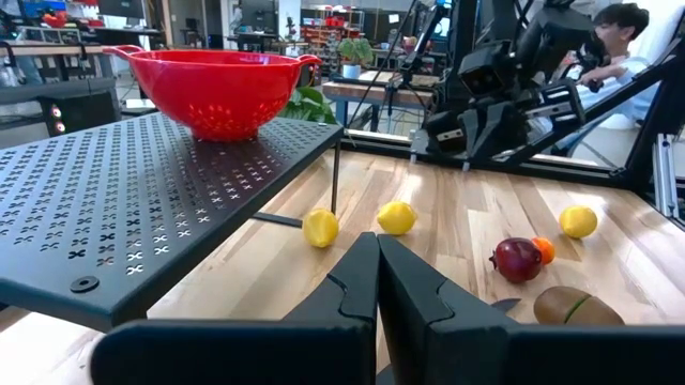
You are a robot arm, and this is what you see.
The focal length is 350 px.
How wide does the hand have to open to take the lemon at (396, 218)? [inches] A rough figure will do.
2 in
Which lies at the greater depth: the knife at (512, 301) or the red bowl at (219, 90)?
the knife
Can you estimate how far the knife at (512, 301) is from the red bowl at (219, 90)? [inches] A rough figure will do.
13 in
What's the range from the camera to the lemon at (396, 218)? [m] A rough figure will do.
0.45 m
